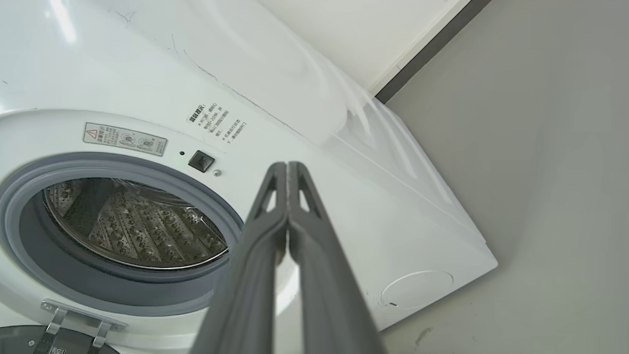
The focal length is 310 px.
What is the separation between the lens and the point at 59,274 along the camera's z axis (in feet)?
1.514

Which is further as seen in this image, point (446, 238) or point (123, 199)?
point (123, 199)

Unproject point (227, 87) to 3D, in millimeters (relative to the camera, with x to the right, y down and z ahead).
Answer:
(-79, -81, 274)

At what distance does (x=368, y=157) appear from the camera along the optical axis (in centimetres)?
42.5

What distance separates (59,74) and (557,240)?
2.158ft

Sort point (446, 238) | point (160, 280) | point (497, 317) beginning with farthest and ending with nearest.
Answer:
point (160, 280), point (497, 317), point (446, 238)

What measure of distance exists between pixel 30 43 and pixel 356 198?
1.141 feet

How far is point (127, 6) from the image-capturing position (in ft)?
0.792

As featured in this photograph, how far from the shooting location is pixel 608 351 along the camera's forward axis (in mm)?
402

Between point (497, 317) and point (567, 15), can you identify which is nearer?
point (497, 317)

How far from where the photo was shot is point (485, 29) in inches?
31.59

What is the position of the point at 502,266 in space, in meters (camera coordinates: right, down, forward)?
(0.300, 0.142, 0.542)

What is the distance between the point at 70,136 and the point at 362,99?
592mm

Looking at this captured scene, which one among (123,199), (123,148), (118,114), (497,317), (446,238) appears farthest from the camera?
(123,199)

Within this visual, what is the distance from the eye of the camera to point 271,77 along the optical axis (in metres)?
0.376

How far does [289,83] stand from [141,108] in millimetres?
194

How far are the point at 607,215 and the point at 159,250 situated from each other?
0.824 meters

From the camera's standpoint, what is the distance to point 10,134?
0.288m

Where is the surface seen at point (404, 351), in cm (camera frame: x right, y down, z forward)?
(15.9, 30.8, 59.5)

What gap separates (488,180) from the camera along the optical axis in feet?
2.064

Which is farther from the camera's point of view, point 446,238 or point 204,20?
point 446,238

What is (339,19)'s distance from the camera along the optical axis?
0.819 m

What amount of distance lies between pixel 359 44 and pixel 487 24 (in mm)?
320
